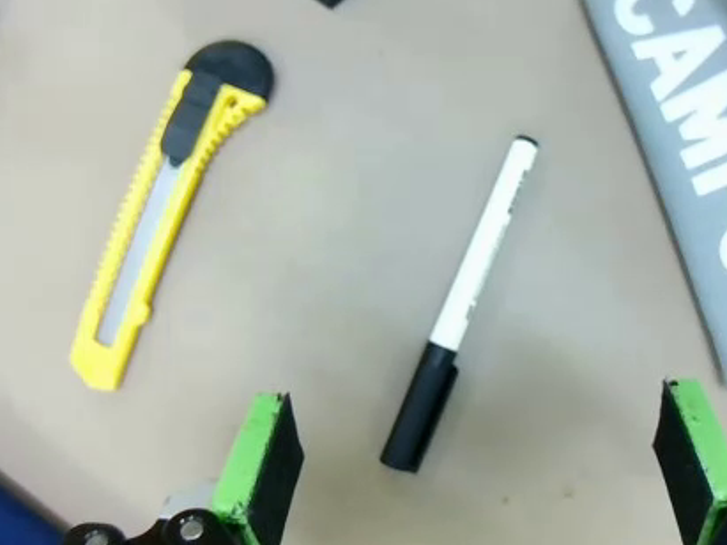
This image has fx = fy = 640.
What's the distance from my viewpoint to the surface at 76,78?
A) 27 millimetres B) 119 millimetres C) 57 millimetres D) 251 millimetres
D
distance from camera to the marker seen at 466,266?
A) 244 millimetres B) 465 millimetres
A
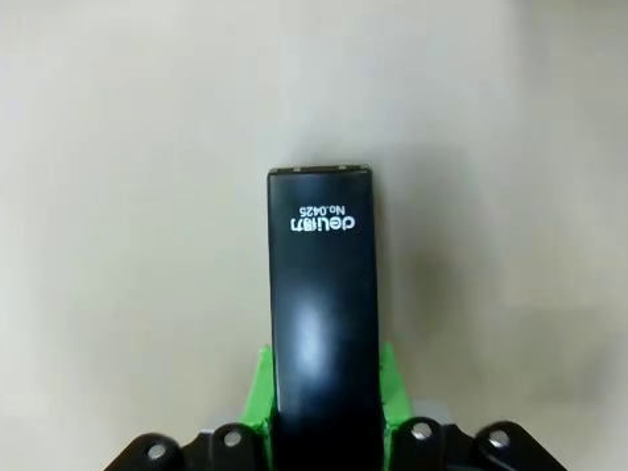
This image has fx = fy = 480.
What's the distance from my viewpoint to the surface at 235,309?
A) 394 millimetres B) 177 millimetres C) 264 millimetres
B
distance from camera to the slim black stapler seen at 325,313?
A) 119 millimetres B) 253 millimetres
A
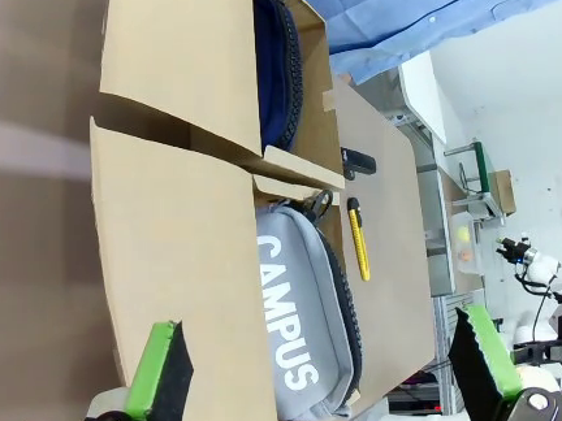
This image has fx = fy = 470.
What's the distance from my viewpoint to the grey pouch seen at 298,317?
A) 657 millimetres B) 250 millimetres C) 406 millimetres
C
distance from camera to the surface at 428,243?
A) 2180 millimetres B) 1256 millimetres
A
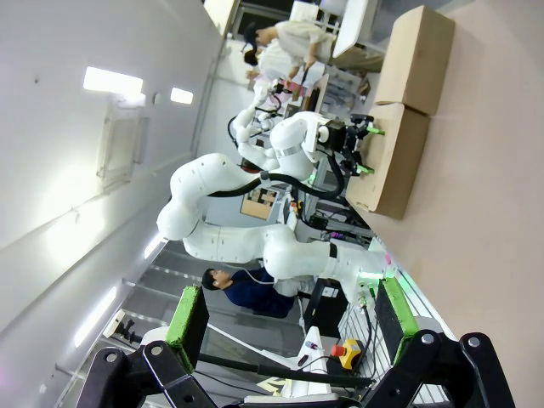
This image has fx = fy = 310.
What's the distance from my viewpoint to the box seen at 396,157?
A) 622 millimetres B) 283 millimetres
A
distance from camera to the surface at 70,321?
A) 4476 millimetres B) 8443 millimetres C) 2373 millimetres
C
